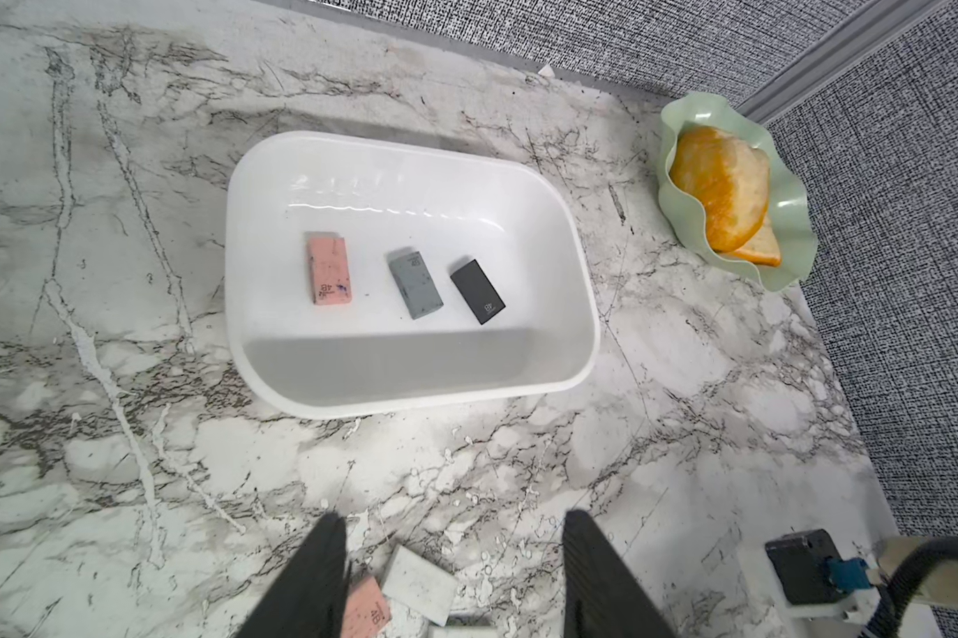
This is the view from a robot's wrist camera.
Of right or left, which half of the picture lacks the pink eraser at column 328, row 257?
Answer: Right
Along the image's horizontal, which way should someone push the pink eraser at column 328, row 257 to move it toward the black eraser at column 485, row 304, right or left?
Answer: Right
